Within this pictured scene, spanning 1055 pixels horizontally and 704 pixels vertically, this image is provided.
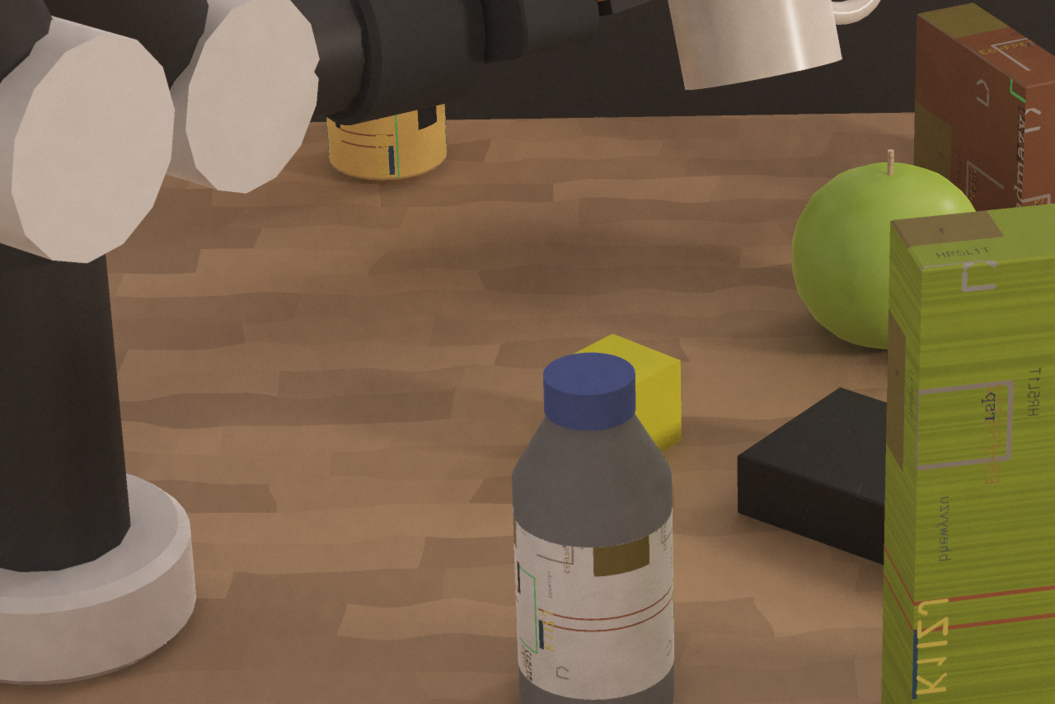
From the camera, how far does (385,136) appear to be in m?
1.577

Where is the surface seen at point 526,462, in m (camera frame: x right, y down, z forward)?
(0.000, 0.036, 1.166)

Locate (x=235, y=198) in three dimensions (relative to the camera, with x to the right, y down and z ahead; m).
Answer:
(-0.130, -0.068, 1.583)

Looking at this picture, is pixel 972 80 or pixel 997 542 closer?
pixel 997 542

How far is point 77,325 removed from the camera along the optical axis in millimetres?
1195

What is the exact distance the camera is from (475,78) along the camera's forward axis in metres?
1.418

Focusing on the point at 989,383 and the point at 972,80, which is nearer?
the point at 989,383

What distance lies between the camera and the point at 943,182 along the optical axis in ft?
4.643

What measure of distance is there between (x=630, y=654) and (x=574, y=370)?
97mm

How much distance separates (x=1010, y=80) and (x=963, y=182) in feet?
0.235

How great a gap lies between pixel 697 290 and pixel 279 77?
22.6cm

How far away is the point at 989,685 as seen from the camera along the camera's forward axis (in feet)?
3.798

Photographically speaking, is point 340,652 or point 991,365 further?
point 340,652

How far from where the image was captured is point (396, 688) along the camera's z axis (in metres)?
1.220

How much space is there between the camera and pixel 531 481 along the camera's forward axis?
116.1cm

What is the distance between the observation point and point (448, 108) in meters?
1.930

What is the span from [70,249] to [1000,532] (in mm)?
314

